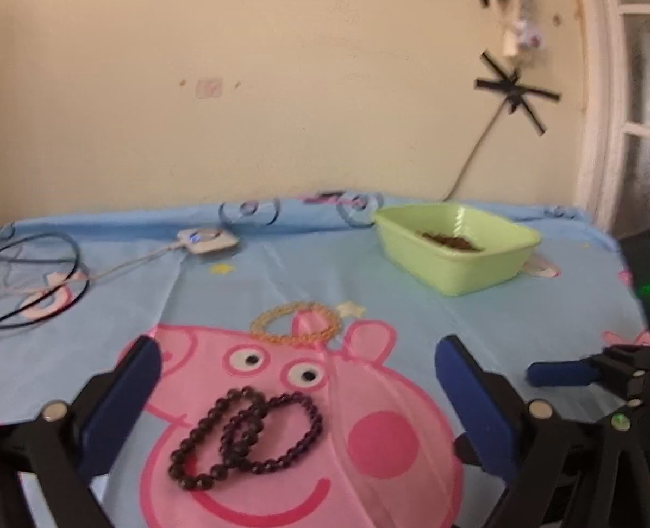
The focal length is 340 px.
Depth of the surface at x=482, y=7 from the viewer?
402 mm
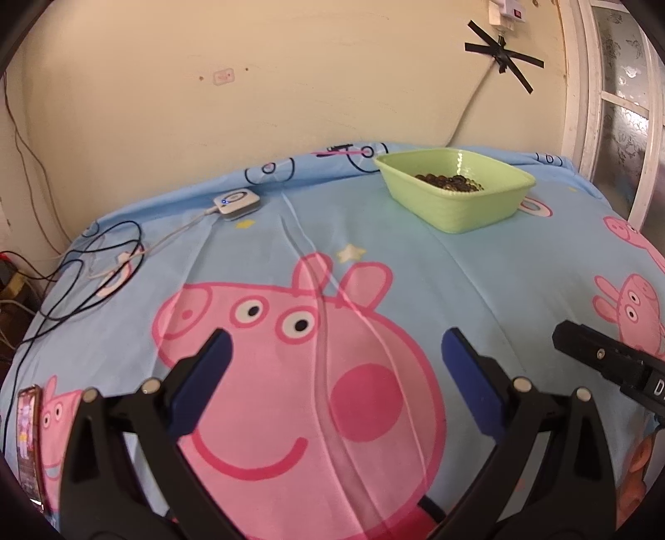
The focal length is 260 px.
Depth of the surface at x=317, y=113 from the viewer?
361 mm
